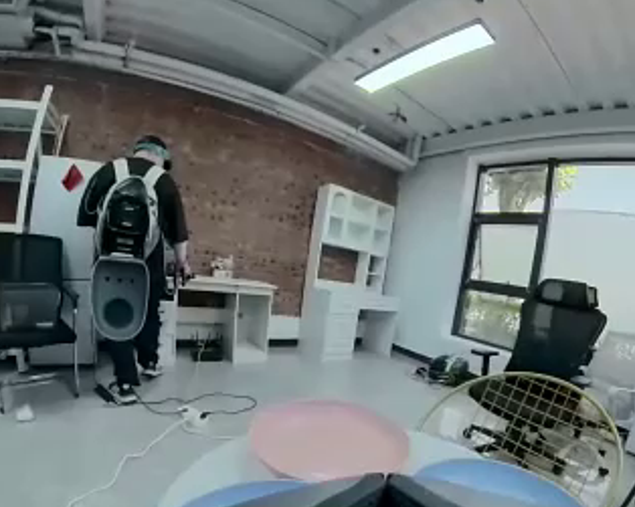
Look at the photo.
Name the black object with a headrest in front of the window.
an office chair
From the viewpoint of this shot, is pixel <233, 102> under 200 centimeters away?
No
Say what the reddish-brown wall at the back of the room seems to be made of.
brick
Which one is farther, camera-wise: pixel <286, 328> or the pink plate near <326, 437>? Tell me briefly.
It would be pixel <286, 328>.
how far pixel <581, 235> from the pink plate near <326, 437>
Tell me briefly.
Just about 316 centimeters.
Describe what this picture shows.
A person wearing a backpack stands near white furniture in a room with a brick wall, with pink and blue plates on a table in the foreground and black office chairs on either side.
